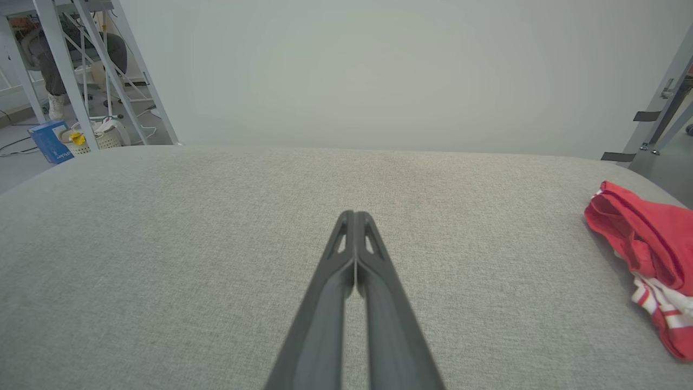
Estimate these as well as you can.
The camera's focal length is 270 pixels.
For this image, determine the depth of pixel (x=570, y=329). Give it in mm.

183

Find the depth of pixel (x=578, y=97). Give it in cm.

47.0

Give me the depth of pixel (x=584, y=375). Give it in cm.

16.0

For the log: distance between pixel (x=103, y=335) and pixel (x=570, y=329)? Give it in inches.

13.6

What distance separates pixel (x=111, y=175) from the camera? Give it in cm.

39.5

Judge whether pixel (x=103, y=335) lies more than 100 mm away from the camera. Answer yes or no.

Yes

